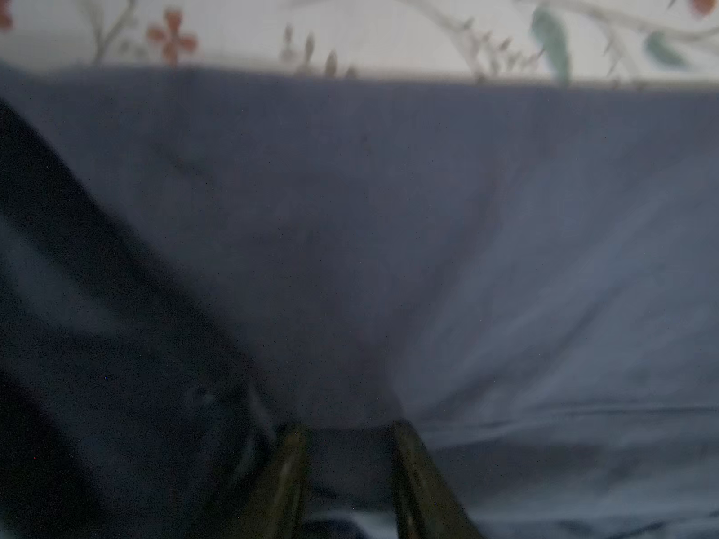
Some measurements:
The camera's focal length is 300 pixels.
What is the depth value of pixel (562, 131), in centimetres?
10.0 centimetres

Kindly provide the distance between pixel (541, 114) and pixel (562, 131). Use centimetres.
0.9 centimetres

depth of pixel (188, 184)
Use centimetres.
8.8 centimetres

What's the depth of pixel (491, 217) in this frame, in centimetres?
9.8 centimetres

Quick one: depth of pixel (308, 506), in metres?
0.060 metres

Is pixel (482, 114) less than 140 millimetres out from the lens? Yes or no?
yes

